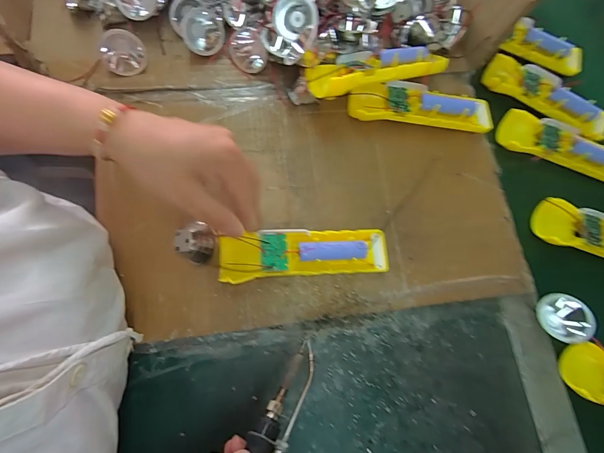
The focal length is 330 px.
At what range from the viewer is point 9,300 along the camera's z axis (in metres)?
0.180

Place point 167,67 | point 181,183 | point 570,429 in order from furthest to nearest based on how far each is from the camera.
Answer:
point 167,67, point 570,429, point 181,183

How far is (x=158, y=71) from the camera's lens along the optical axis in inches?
13.92

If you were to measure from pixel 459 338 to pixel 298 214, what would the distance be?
201 mm

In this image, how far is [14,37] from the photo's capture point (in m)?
0.288

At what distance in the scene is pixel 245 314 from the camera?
31.2 cm

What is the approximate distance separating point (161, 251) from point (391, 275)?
9.11 inches

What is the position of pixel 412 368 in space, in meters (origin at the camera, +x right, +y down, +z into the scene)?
(0.105, 0.136, 0.314)

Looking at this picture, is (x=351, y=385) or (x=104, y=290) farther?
(x=351, y=385)

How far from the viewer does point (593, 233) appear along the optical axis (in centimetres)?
33.9

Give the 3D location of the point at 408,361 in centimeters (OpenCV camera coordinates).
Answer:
(10.3, 13.0, 31.5)

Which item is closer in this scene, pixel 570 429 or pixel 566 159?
pixel 570 429

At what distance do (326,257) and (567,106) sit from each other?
1.118 feet

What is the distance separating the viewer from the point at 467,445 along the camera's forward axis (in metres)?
0.293

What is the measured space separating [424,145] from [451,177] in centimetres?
4.7

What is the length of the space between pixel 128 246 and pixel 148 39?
23.2 cm

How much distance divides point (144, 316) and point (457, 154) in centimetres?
37.1

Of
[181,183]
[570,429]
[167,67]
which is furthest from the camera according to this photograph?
[167,67]

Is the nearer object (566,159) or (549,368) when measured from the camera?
(549,368)

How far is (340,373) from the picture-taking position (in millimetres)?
310

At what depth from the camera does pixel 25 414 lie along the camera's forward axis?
0.548ft

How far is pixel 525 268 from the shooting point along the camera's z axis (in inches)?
13.26

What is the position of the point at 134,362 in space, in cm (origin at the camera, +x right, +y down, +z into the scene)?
(-15.3, 12.4, 29.7)
